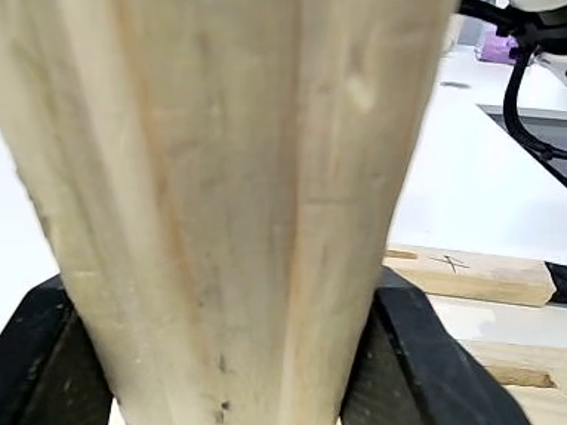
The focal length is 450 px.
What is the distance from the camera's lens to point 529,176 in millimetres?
585

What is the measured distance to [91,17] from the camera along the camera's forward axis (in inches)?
1.56

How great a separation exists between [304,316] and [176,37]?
0.123ft

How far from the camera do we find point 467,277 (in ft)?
1.132

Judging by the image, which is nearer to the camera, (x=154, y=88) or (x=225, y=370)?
(x=154, y=88)

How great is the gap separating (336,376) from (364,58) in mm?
46

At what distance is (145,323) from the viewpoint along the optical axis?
59mm

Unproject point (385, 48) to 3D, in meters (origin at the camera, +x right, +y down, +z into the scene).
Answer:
(0.010, -0.016, 0.046)

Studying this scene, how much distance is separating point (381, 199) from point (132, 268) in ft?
0.103

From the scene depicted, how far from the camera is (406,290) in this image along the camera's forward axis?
0.073 metres

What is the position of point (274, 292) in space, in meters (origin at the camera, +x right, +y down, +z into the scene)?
(-0.001, 0.010, 0.058)

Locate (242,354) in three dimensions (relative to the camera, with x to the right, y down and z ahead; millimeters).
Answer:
(-6, 20, 63)

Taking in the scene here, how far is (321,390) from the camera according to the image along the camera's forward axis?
6.9 cm

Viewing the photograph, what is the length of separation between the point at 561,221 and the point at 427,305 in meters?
0.484

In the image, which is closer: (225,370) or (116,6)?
(116,6)

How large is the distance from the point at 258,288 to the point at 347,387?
3.0 cm

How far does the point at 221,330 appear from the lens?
0.198ft

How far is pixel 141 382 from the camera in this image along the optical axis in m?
0.067

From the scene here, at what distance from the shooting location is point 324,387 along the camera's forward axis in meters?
0.069
